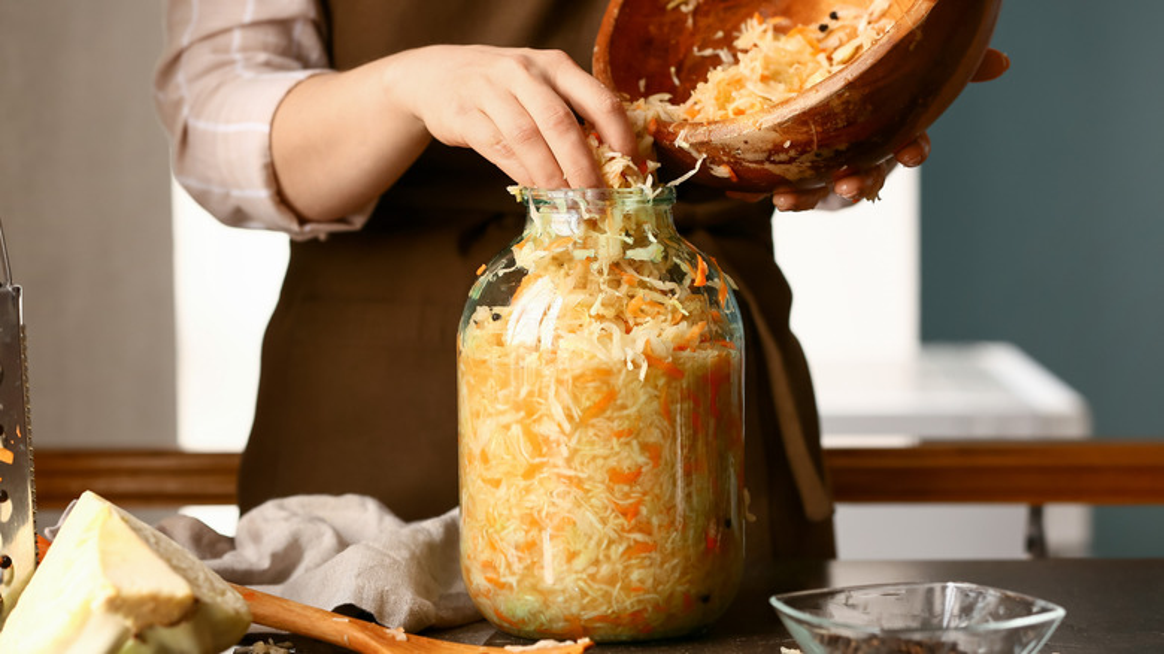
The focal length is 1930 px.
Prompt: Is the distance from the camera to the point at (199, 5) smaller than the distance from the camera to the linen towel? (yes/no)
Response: no

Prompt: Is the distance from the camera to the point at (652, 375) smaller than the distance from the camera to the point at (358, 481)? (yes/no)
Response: yes

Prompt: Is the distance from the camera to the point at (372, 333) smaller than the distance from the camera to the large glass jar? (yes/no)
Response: no

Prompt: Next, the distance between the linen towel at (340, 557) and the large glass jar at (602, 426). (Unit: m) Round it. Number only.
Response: 0.2

